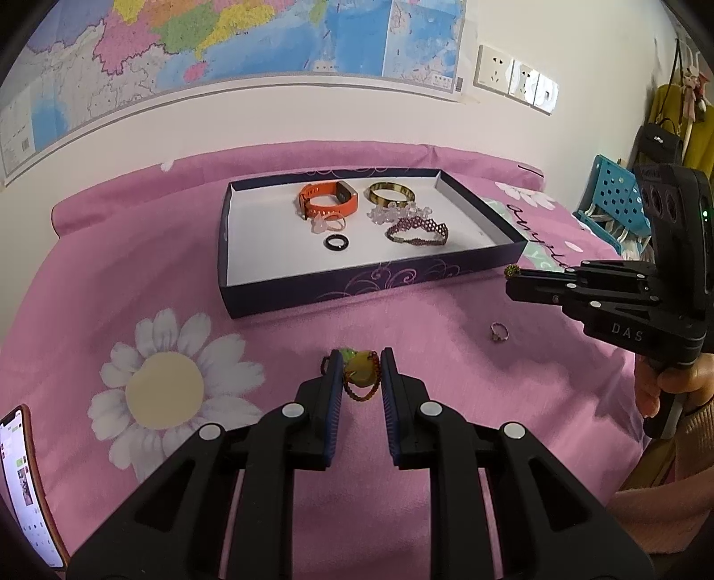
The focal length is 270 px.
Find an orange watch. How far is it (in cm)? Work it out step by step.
Location: (340, 190)
Edges: (299, 204), (357, 197)
Size in the image = sqrt((357 - 299)**2 + (204 - 197)**2) = 58 px
Physical size ~ 6.2 cm
Depth = focal length * physical size / size in the image = 270 * 6.2 / 58 = 28.9 cm
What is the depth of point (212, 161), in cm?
32.8
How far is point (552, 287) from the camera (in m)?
0.149
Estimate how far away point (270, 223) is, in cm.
27.3
